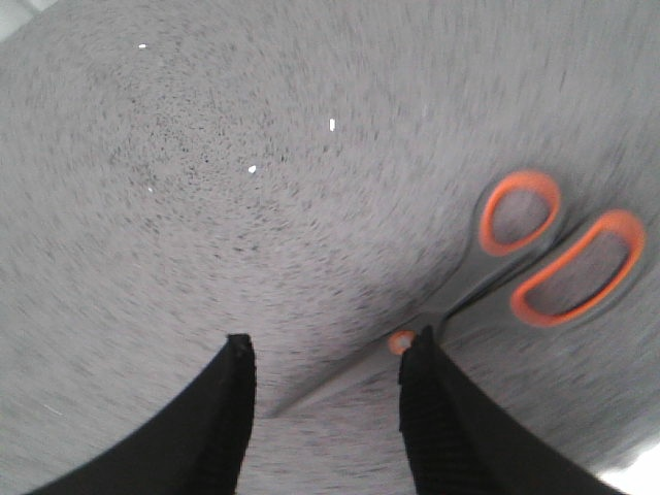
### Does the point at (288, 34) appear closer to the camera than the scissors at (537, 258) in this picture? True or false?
false

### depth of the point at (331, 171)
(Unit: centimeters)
about 30.3 centimeters

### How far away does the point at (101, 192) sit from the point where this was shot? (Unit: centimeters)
about 36.2 centimeters

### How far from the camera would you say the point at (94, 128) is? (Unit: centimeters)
about 38.6 centimeters

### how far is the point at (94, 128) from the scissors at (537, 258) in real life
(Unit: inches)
about 12.7 inches

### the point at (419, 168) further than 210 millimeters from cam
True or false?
true

